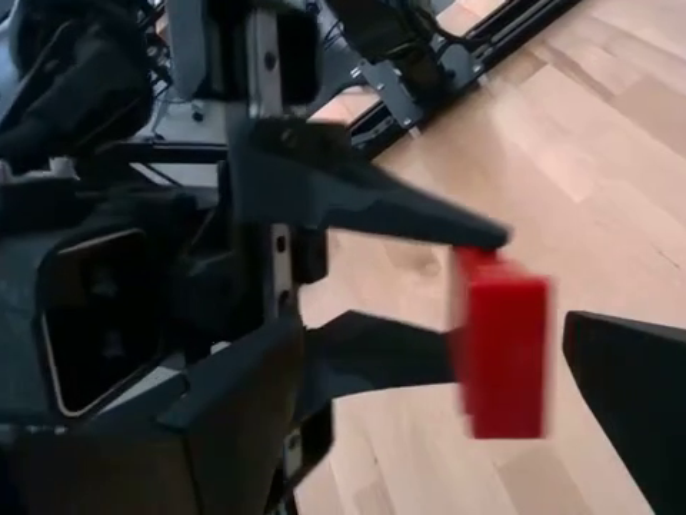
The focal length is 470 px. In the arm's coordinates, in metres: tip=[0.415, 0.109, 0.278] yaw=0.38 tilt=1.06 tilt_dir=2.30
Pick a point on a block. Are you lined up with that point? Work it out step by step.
Block: pixel (505, 359)
Going straight down, the gripper lands at: (631, 491)
Error right in the image ~ 0.015 m, ignoring height (the point only appears left of the landing spot because of the viewpoint)
Error up in the image ~ -0.009 m, ignoring height (the point only appears above the landing spot because of the viewpoint)
Image right, in the arm's axes = (cos(yaw), sin(yaw)) = (cos(0.38), sin(0.38)) = (0.929, 0.371)
Image up, in the arm's axes = (-sin(yaw), cos(yaw)) = (-0.371, 0.929)
Move = error right * image right + error up * image up = 0.015 * (0.929, 0.371) + (-0.009) * (-0.371, 0.929) = (0.017, -0.003) m
Goal = tip + move = (0.415, 0.109) + (0.017, -0.003) = (0.432, 0.106) m
Length of the move = sqrt(0.017**2 + (-0.003)**2) = 0.017 m
Lined up (within 0.02 m)? 0.017 < 0.02, so yes
